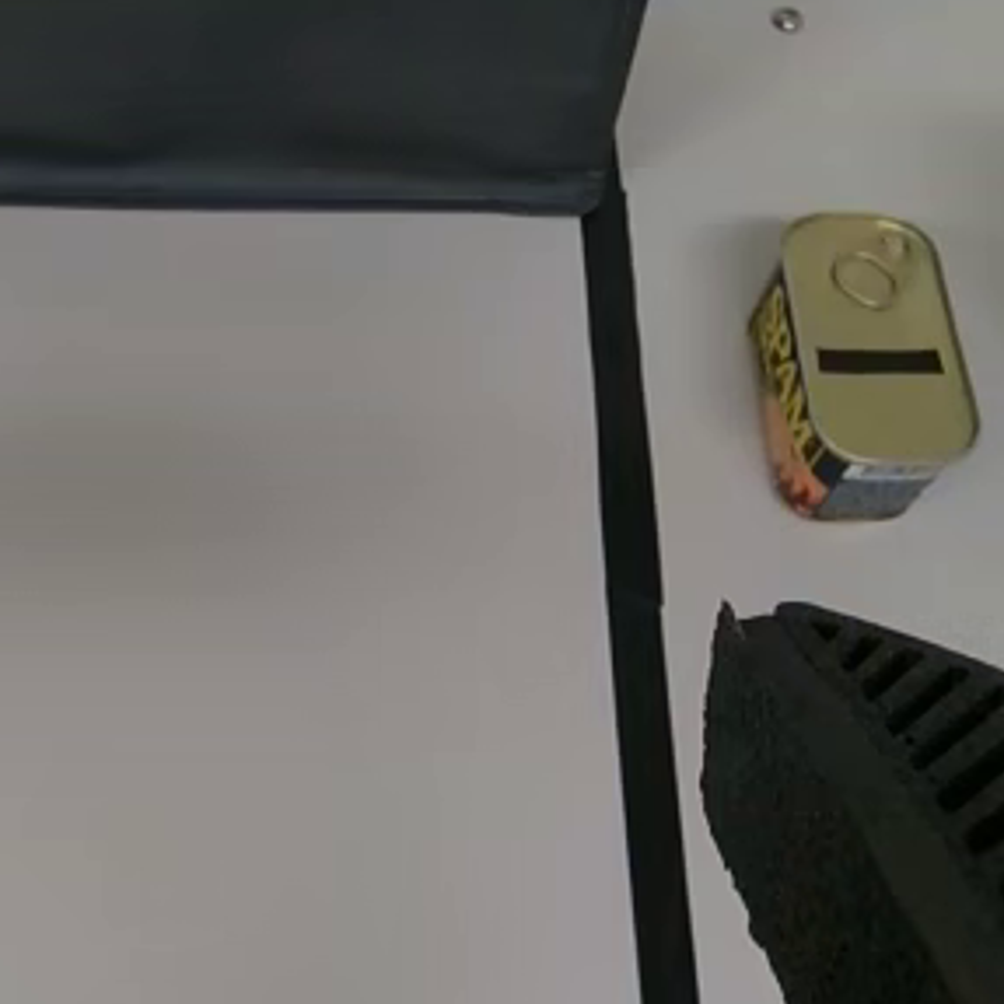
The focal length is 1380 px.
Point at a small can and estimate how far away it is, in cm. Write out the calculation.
Pixel: (865, 383)
Endpoints: (828, 213), (889, 515)
Apparent size = sqrt((889 - 828)^2 + (515 - 213)^2) = 308 px
Actual size: about 10.9 cm
Distance from the camera = focal length * actual size / apparent size = 1380 * 10.9 / 308 = 48.8 cm
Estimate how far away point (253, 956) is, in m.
0.422
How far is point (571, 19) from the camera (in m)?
0.466
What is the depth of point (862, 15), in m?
0.591
